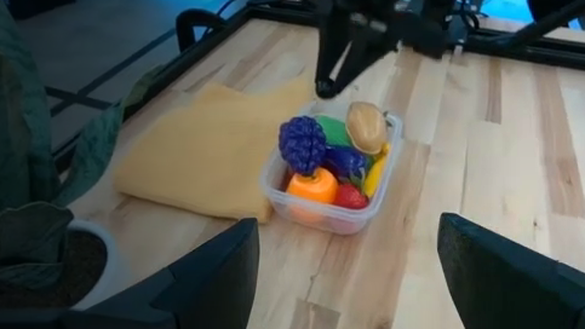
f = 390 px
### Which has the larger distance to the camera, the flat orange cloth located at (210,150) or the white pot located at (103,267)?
the flat orange cloth

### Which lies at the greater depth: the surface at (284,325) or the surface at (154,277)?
the surface at (284,325)

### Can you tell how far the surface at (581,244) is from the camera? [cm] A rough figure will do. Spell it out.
thirty-eight centimetres

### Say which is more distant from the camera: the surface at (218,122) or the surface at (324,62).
the surface at (218,122)

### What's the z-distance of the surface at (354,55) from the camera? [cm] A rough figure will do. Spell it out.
forty centimetres

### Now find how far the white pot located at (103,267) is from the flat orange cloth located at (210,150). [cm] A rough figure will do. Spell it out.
twenty centimetres

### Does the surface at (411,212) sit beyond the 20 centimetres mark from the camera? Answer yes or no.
yes

